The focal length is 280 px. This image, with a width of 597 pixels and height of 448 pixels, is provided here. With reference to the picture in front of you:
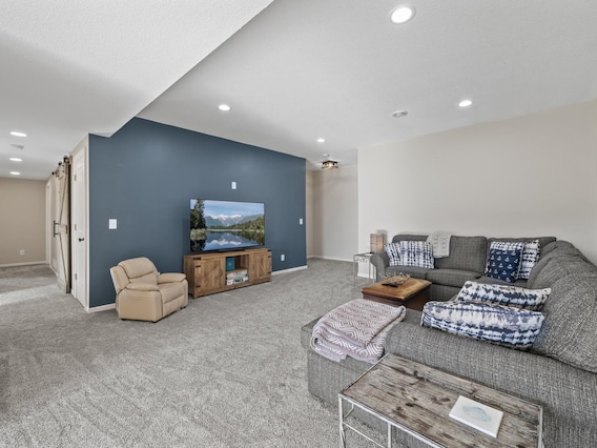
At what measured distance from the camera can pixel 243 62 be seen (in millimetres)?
2428

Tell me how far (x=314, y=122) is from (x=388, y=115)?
3.28 feet

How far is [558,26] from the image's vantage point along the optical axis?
6.39 ft

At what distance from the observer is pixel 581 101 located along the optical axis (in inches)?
128

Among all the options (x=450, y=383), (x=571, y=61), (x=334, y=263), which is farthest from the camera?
(x=334, y=263)

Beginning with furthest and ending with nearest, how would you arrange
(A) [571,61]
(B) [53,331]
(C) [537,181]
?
(C) [537,181] > (B) [53,331] > (A) [571,61]

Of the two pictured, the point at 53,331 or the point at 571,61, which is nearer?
the point at 571,61

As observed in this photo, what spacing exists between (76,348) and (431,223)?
15.6ft

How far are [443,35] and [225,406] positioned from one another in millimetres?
2959

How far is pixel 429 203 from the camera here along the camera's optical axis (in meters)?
4.54

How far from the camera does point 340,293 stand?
13.8 ft

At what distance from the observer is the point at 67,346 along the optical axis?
8.64ft

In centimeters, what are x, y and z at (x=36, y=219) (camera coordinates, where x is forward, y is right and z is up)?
(760, -693, 13)

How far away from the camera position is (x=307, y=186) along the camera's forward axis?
806 centimetres

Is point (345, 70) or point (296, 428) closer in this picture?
point (296, 428)

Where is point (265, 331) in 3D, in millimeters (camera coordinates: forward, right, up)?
(2862, -331, -1100)

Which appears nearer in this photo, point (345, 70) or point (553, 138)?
point (345, 70)

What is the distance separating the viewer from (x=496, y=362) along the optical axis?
1.09 m

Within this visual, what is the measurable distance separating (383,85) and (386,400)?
281cm

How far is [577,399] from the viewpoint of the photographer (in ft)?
3.04

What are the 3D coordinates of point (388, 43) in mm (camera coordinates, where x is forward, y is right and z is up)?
(2141, 700, 1394)

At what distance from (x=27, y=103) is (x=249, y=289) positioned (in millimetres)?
3369

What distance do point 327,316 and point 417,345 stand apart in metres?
0.63
